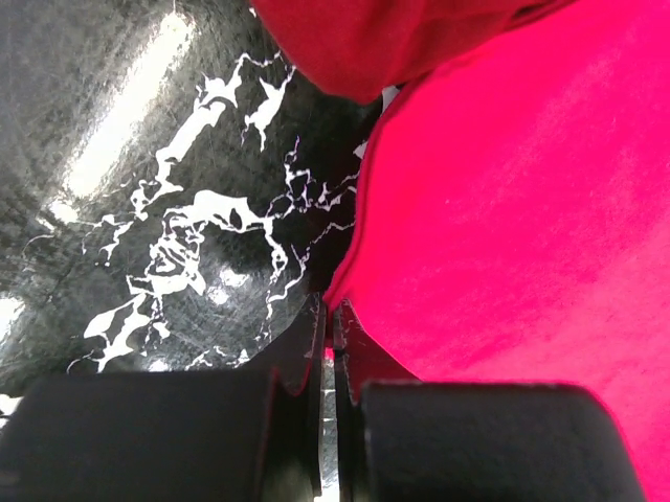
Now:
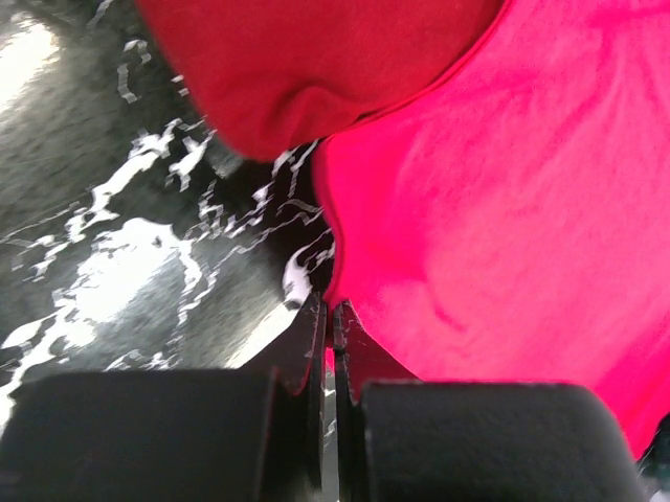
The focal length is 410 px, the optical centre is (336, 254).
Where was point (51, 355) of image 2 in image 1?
[129, 347]
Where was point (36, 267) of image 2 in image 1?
[104, 249]
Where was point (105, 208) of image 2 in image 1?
[168, 179]
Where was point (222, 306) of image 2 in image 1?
hidden
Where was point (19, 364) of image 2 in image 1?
[102, 354]
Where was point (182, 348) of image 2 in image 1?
hidden
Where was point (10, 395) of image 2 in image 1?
hidden
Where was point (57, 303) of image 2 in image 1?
[132, 290]
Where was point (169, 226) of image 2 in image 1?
[245, 199]
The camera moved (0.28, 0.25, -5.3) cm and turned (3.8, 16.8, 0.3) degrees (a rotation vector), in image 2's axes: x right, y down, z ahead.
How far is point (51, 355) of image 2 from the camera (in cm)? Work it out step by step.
In image 1: (129, 347)
Lens distortion: small
With the camera's turn undone = (129, 347) rotated by (-3.8, -16.8, -0.3) degrees = (-61, 404)
Disparity in x = -61 - 51 = -112 px
Pixels from centre = -61 - 336 = -397 px
Depth = (focal length * move right - pixels from centre * move ahead) / disparity = (410 * 0.28 - (-397) * (-5.3)) / (-112) = (114.8 - 2104.1) / (-112) = -1989.3 / (-112) = 17.8 cm
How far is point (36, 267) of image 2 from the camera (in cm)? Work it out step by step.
In image 1: (104, 249)
Lens distortion: small
With the camera's turn undone = (104, 249) rotated by (-3.8, -16.8, -0.3) degrees = (-94, 281)
Disparity in x = -94 - 36 = -130 px
Pixels from centre = -94 - 336 = -430 px
Depth = (focal length * move right - pixels from centre * move ahead) / disparity = (410 * 0.28 - (-430) * (-5.3)) / (-130) = (114.8 - 2279) / (-130) = -2164.2 / (-130) = 16.6 cm
